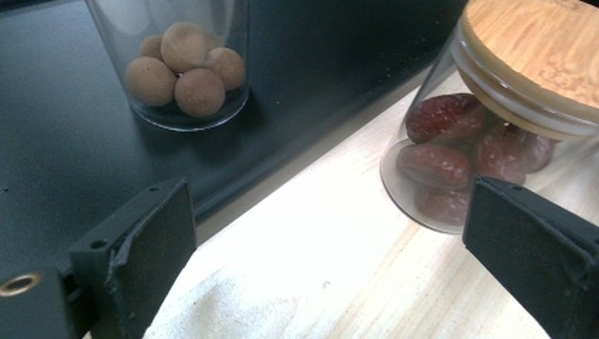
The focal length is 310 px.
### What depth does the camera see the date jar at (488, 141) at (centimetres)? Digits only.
11

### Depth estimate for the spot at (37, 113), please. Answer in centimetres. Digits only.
15

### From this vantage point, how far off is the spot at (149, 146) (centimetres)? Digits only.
15

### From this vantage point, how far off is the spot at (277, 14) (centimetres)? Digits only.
22

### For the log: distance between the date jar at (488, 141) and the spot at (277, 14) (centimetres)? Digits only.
17

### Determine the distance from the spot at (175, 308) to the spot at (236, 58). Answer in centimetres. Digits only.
11

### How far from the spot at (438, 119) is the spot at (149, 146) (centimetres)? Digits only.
13

